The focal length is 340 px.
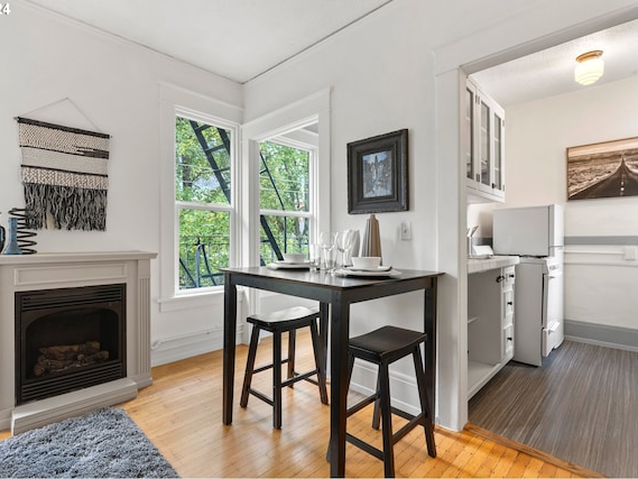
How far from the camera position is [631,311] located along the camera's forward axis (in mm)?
3396

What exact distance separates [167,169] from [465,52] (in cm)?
252

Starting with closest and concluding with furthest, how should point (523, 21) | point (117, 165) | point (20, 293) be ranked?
1. point (523, 21)
2. point (20, 293)
3. point (117, 165)

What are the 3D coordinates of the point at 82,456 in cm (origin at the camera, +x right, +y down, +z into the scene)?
(-118, 108, 170)

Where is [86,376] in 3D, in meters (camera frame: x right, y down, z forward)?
(-1.56, 0.92, 2.30)

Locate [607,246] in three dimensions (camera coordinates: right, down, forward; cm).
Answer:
(297, 7, 353)

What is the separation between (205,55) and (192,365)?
2755 millimetres

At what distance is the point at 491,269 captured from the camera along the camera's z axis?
266 cm

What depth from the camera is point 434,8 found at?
82.3 inches

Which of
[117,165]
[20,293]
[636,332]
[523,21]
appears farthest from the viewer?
[636,332]

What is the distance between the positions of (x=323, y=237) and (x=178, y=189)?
5.54 feet

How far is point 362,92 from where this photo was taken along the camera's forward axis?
8.11 ft

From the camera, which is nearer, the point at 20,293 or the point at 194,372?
the point at 20,293

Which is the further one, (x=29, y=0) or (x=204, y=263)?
(x=204, y=263)

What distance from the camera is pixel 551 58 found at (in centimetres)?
285

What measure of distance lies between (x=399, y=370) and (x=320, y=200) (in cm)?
139

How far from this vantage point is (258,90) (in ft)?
11.3

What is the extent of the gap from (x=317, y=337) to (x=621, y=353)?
10.2 feet

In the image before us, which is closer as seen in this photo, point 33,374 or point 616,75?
point 33,374

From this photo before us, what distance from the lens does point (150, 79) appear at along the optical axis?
2978mm

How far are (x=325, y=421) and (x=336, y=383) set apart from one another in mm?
796

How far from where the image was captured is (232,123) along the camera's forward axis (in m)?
3.53

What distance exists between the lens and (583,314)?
367 centimetres
